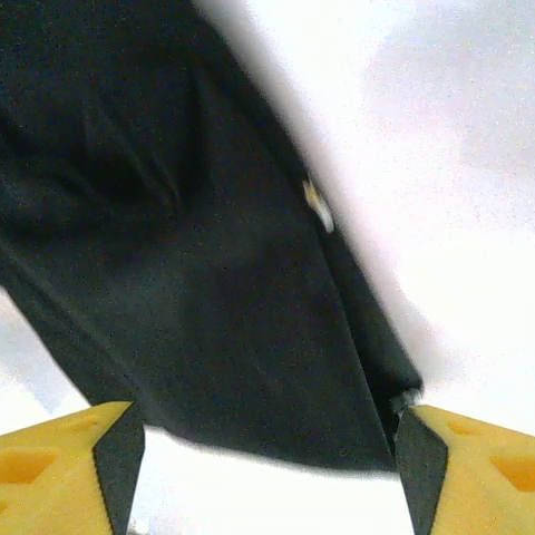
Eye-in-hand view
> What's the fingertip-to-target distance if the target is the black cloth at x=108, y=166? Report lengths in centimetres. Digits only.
12.6
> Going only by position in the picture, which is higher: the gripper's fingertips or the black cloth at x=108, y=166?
the black cloth at x=108, y=166
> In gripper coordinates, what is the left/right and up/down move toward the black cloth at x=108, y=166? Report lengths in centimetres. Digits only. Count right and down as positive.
(-6.5, -3.0)
